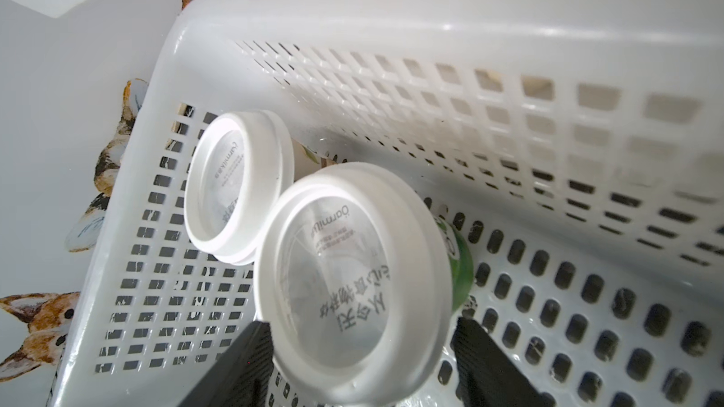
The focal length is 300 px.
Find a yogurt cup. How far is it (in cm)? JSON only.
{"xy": [384, 329], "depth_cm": 8.7}
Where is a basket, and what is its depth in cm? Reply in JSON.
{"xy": [588, 118], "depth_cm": 6.4}
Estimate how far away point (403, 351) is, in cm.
8.0
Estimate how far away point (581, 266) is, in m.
0.121
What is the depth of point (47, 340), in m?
0.518
